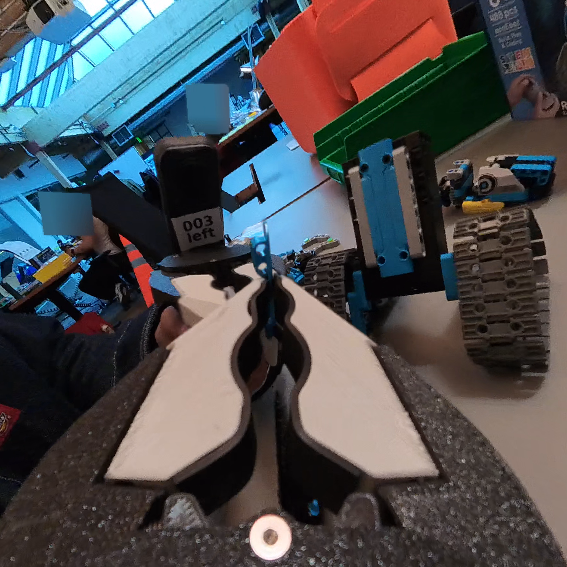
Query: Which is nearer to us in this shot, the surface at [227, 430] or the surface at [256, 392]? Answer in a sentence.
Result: The surface at [227, 430] is closer to the camera.
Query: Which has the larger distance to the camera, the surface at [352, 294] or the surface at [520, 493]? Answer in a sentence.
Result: The surface at [352, 294] is further.
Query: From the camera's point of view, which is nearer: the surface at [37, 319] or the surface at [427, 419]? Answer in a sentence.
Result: The surface at [427, 419] is nearer the lens.
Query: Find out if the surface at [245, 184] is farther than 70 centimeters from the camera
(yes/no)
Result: Yes.
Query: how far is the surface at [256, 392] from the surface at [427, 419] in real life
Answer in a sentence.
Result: It comes to 22.9 centimeters.
